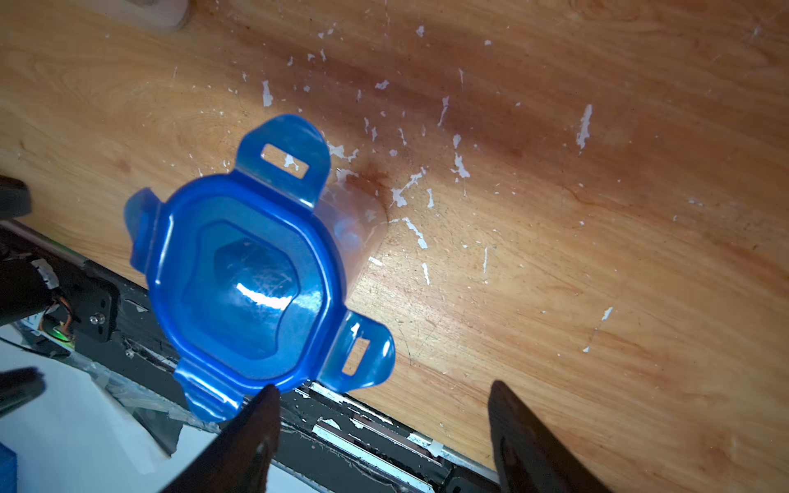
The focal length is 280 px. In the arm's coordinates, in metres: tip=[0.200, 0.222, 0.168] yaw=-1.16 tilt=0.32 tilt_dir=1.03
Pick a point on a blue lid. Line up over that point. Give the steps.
Blue lid: at (236, 257)
Going straight down, the gripper lands at: (394, 370)
Offset right in the picture ≈ -0.060 m
Offset up in the picture ≈ 0.041 m
Picture right, in the arm's axes = (cos(yaw), sin(yaw)) = (cos(-1.16), sin(-1.16)) = (0.399, -0.917)
Picture up, in the arm's axes = (-sin(yaw), cos(yaw)) = (0.917, 0.399)
Move = offset right × picture right + offset up × picture up = -0.060 × (0.399, -0.917) + 0.041 × (0.917, 0.399) = (0.014, 0.071) m
Goal = tip + move = (0.200, 0.222) + (0.014, 0.071) = (0.214, 0.293) m
Length of the move = √(0.014² + 0.071²) = 0.072 m
Lined up to begin with (within 0.02 m)? 0.072 ≥ 0.02, so no
